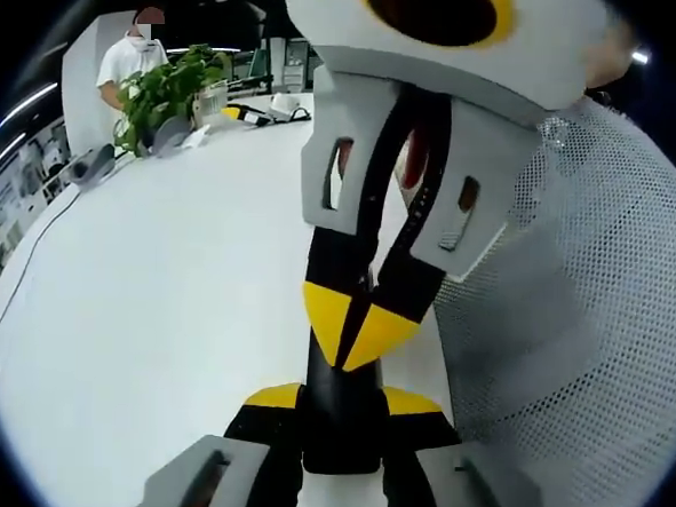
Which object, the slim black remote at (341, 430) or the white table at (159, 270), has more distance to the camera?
The white table, by depth.
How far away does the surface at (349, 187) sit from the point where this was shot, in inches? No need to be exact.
3 inches from the camera.
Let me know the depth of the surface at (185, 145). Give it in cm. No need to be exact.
I'd estimate 43 centimetres.
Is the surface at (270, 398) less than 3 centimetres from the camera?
No
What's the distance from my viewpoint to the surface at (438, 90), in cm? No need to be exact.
Roughly 6 centimetres from the viewpoint.
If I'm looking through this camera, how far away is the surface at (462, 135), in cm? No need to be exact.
Maybe 7 centimetres.
